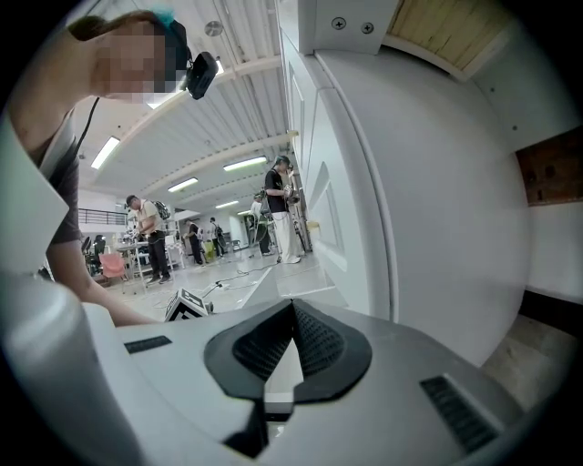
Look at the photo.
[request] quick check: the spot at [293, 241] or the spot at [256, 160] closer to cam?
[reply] Of the spot at [293, 241] and the spot at [256, 160], the lower depth value goes to the spot at [293, 241].
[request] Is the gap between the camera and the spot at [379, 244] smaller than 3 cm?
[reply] No
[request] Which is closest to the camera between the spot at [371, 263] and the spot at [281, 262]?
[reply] The nearer to the camera, of the spot at [371, 263] and the spot at [281, 262], is the spot at [371, 263].
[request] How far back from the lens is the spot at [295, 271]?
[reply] The image puts the spot at [295, 271] at a depth of 145 cm.
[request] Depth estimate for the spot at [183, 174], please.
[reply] The camera sees the spot at [183, 174] at a depth of 322 cm.
